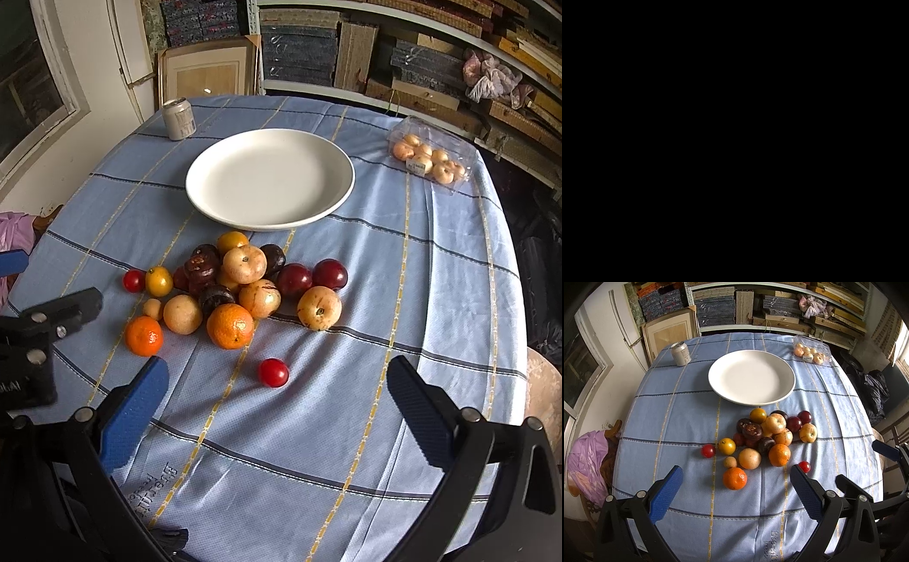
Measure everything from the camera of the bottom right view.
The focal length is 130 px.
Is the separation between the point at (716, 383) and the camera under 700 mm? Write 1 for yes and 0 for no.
1
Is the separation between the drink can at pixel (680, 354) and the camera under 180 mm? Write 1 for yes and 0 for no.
0
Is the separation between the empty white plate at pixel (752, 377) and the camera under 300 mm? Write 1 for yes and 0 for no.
0
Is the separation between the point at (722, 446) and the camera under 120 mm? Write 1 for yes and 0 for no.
0
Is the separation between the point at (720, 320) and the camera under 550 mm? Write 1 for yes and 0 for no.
0
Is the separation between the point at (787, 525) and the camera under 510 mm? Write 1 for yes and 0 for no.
1
